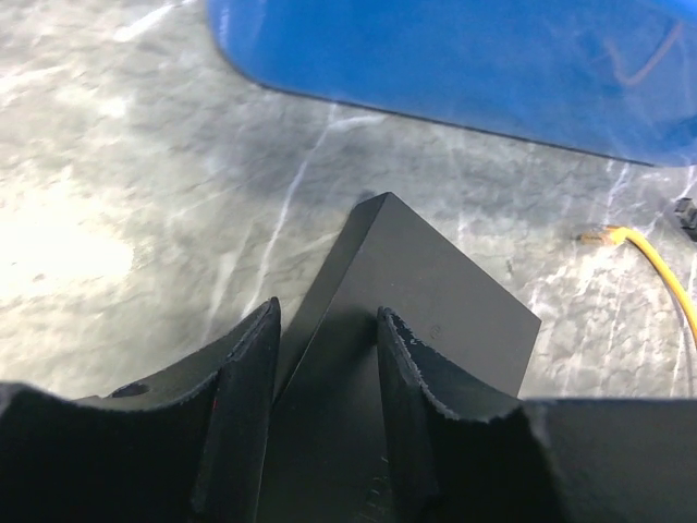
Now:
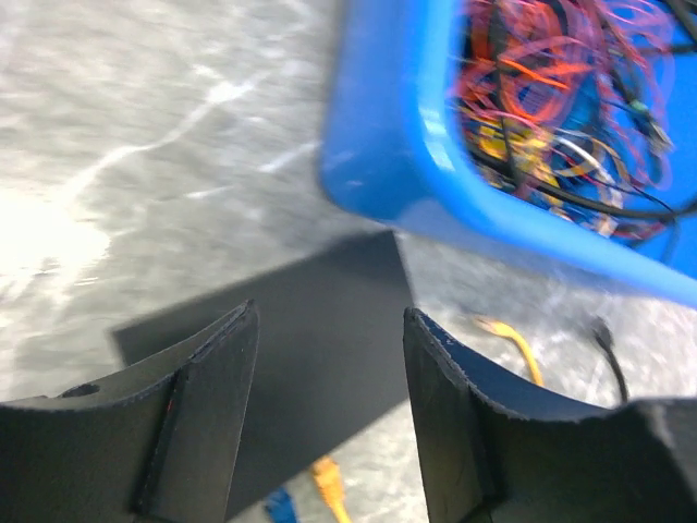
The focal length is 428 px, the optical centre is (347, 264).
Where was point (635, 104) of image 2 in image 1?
out of view
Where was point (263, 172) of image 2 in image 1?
[120, 41]
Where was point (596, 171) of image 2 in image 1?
out of view
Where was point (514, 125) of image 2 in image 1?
out of view
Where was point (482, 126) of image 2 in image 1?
out of view
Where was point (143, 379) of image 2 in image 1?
on the gripper
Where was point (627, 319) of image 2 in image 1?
out of view
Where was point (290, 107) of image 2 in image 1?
out of view
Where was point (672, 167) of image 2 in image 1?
out of view
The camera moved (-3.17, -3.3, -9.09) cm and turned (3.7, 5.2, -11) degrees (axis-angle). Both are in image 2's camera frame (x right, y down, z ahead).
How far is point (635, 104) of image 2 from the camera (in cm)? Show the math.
Same point in image 1: out of view, so can't triangulate
Estimated depth ≈ 32.9 cm
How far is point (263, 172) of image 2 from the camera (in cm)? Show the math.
Same point in image 1: (120, 41)
Lens distortion: small
With the camera's turn undone = (120, 41) rotated by (-3.7, -5.2, 11) degrees = (123, 22)
Parallax in y = 22 - 172 = -150 px
Pixels from centre = 22 - 264 = -242 px
Depth = (focal length * move down - pixels from centre * move ahead) / parallax = (428 * (-3.3) - (-242) * (-9.09)) / (-150) = (-1412.4 - 2199.78) / (-150) = -3612.18 / (-150) = 24.1 cm
